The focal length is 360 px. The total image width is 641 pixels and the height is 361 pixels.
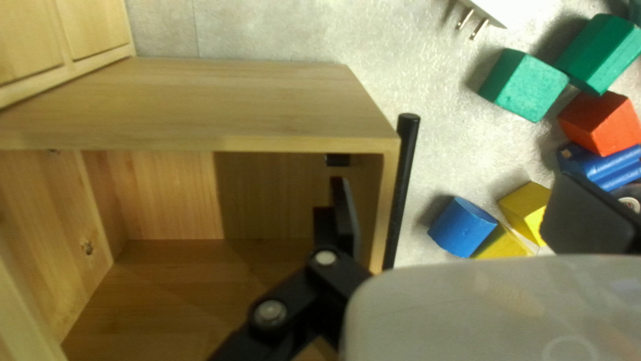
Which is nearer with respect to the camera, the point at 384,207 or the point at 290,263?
the point at 384,207

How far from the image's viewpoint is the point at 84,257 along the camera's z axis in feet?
0.759

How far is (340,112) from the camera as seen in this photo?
152 mm

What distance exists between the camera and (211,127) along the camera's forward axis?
0.128 metres

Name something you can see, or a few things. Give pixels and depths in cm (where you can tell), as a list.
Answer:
- handle (403, 181)
- drawer (166, 267): 27.2 cm

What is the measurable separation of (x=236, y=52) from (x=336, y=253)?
0.199m

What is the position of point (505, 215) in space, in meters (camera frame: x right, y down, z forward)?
(0.169, 0.029, 0.325)

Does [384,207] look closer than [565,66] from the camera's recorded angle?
Yes

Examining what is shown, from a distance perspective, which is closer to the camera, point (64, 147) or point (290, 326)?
point (290, 326)

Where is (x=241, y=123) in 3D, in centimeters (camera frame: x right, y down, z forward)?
(-2.8, -2.2, 13.2)

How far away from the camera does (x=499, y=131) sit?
291mm

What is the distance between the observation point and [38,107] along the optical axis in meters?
0.141

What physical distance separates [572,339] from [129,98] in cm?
17.1

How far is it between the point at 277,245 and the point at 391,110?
5.66 inches

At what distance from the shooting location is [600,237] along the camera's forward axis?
0.123 metres

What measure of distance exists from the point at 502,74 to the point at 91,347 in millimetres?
316

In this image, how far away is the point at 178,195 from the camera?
28.4 centimetres

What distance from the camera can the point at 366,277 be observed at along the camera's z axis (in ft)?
0.324
